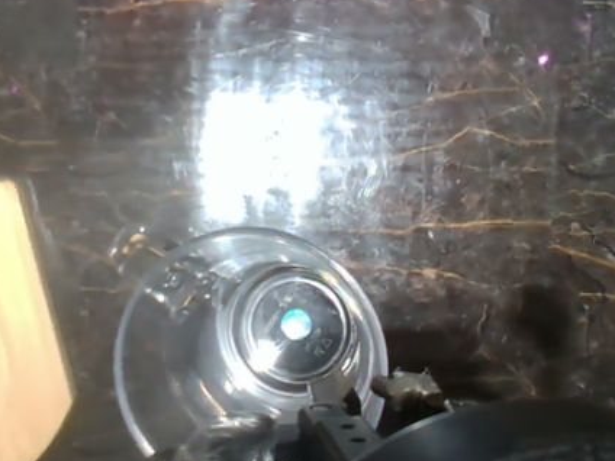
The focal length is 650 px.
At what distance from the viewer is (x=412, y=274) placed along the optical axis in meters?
0.343

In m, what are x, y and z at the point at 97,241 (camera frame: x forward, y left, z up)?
(0.342, 0.111, -0.006)

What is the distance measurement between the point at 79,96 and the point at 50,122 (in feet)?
0.068

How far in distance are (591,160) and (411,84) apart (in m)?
0.097

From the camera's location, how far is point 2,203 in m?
0.340

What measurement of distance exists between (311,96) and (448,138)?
7.4 cm

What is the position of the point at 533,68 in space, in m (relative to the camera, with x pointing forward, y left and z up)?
(0.344, -0.113, 0.081)

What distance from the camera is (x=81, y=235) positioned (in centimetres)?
34.1

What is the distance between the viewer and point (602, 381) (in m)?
0.344

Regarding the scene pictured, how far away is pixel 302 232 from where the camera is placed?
13.47 inches

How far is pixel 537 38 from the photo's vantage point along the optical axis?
1.130 feet

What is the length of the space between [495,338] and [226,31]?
21.0 cm

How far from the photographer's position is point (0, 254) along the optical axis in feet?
1.114

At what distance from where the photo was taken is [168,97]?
1.123ft

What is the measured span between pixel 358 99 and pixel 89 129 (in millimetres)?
142

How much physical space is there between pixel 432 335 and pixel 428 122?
109 mm

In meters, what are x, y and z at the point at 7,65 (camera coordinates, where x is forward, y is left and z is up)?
(0.341, 0.159, 0.088)

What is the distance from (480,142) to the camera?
0.344 metres
